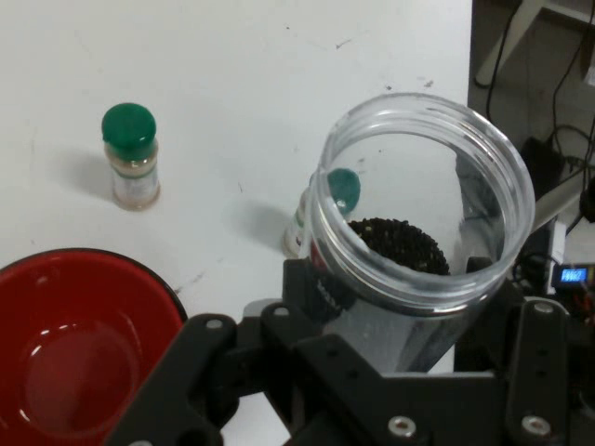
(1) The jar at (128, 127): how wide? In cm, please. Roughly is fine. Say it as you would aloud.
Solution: three centimetres
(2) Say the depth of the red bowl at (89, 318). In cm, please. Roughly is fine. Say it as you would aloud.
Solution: forty-one centimetres
